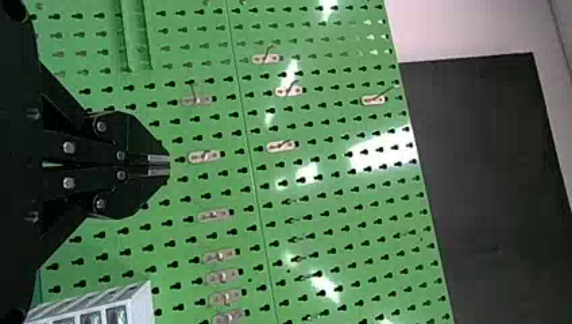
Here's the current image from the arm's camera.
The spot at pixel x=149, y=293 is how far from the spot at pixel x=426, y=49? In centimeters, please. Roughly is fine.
114 centimeters.

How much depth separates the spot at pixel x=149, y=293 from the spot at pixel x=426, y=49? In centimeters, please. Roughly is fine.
39 centimeters.

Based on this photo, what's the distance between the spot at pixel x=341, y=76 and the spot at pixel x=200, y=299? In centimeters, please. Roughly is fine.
70 centimeters.

